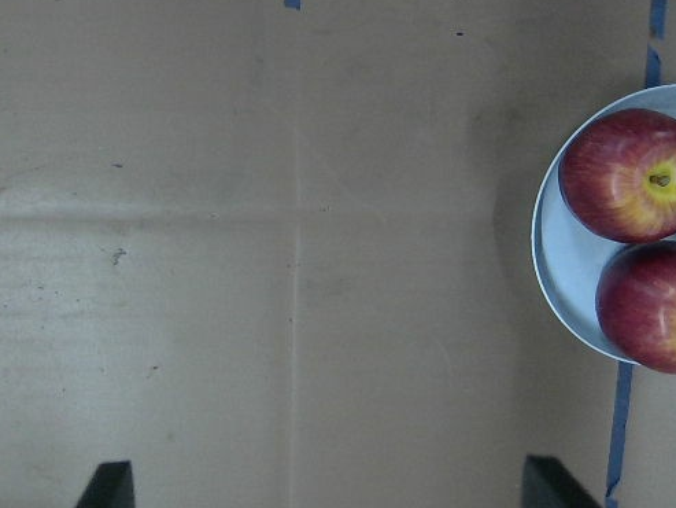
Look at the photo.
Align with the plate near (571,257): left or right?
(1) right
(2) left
1
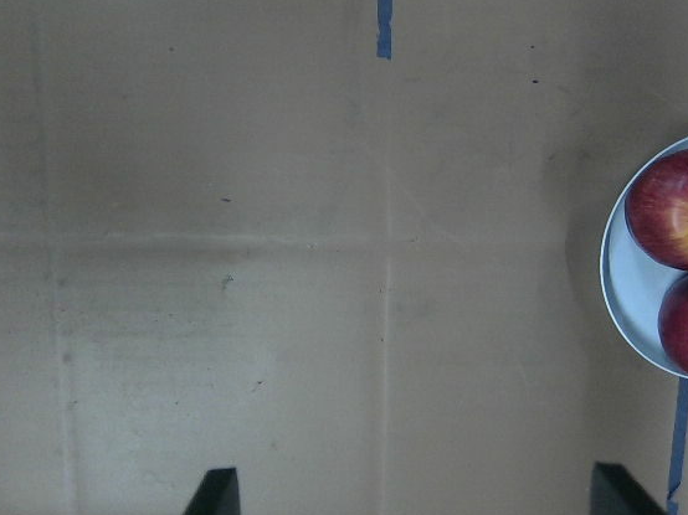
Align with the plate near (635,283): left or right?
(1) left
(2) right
2
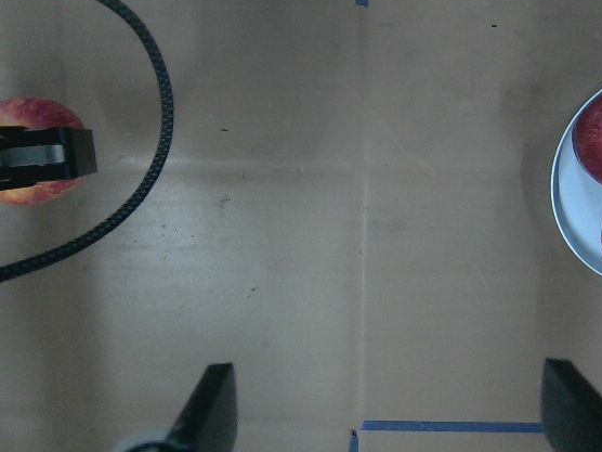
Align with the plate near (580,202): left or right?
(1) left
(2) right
2
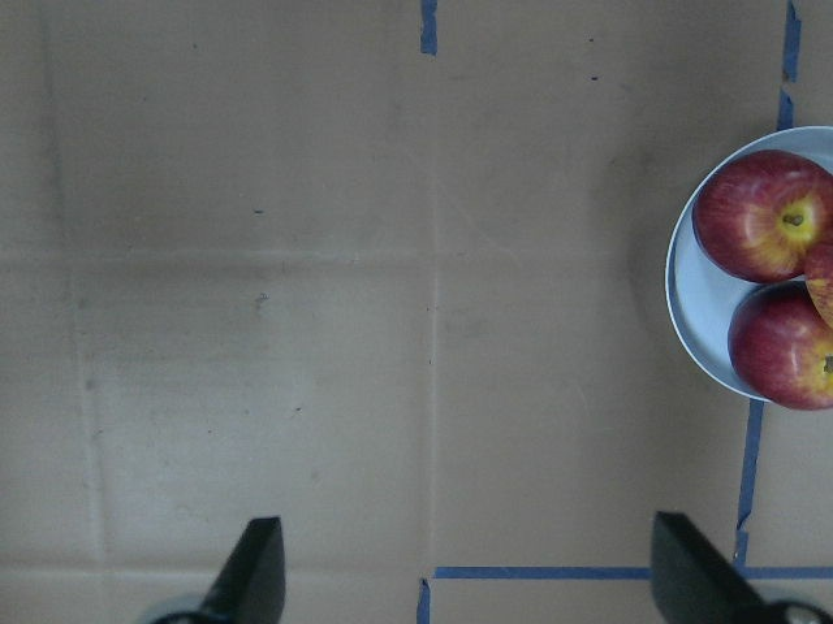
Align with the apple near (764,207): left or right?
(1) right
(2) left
1
